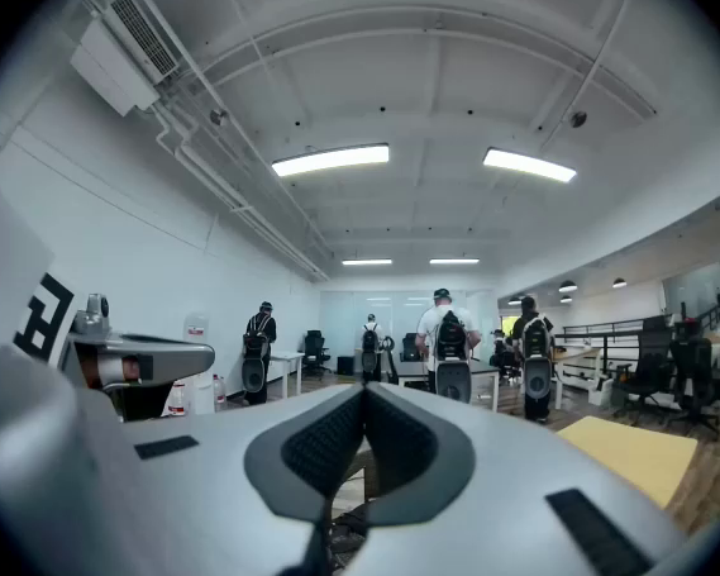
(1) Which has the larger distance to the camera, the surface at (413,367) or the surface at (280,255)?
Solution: the surface at (280,255)
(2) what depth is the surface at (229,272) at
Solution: 2.71 m
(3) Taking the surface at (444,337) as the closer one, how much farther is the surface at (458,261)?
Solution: 2.96 m
